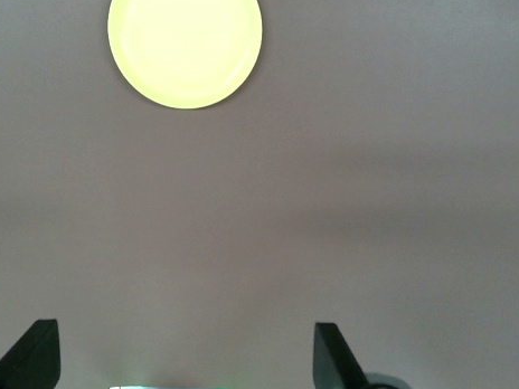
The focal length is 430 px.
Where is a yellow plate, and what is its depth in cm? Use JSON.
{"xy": [186, 17], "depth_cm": 53.0}
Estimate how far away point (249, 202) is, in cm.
59.9
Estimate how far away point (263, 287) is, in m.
0.637
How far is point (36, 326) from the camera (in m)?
0.142
